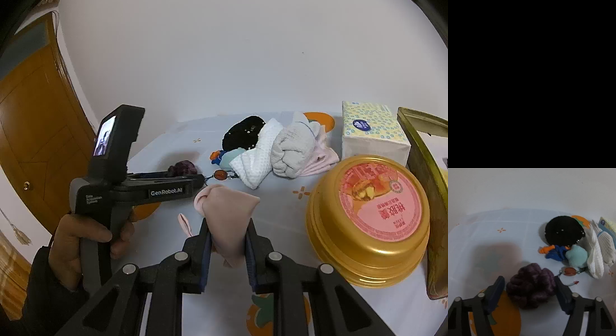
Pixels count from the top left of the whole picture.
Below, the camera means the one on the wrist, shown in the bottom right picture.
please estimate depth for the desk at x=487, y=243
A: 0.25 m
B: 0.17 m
B
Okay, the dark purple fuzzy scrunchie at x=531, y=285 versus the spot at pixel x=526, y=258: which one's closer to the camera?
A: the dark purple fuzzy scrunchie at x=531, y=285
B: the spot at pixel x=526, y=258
A
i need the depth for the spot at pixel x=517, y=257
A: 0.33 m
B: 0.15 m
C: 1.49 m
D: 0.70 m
B
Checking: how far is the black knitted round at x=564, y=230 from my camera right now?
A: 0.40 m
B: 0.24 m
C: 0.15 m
C
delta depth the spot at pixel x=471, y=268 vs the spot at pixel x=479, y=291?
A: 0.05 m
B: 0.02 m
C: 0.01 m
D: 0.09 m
B
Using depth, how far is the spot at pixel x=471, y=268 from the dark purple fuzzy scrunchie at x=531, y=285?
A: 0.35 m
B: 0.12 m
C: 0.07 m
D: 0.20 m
B
